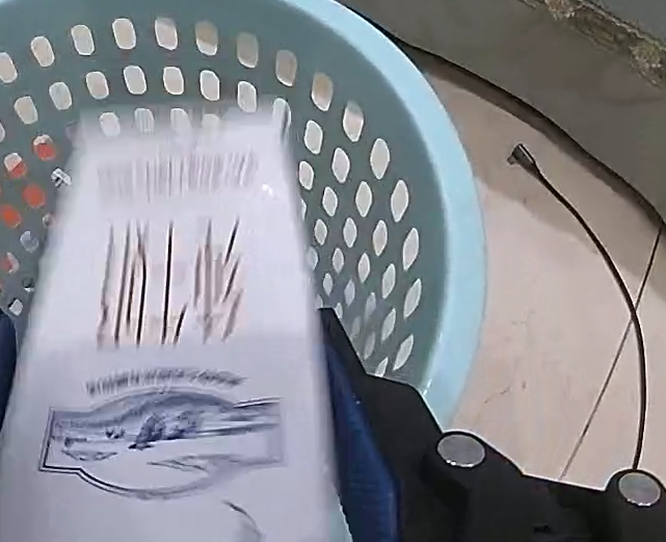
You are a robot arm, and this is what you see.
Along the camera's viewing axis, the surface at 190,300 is 4.2 inches out.
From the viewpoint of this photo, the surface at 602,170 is 24.0 inches away.
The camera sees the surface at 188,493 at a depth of 3.6 inches.
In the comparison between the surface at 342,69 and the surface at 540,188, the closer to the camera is the surface at 342,69.
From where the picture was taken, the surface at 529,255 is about 22.7 inches away.
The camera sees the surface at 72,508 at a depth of 3.4 inches.
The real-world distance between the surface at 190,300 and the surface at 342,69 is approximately 6.8 inches.
